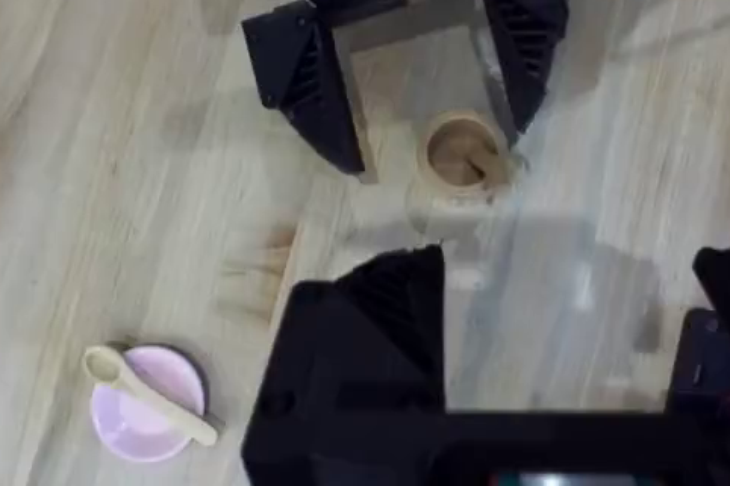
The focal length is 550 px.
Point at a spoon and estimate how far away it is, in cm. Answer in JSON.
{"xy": [108, 370], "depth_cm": 37.9}
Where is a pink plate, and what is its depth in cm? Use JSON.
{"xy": [138, 435], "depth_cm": 38.4}
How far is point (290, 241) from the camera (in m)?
0.40
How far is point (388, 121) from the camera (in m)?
0.41
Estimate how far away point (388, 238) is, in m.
0.40
